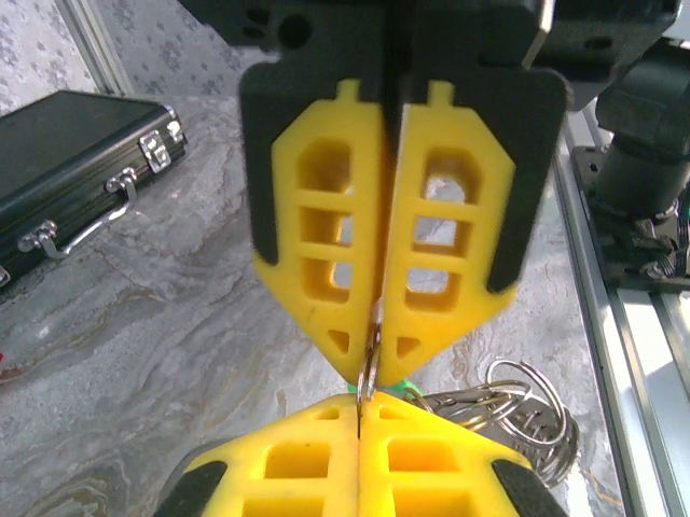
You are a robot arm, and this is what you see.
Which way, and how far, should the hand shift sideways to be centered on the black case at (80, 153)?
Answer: Probably 26.5 cm left.
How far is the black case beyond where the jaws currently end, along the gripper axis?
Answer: 33.6 cm along the approach axis.
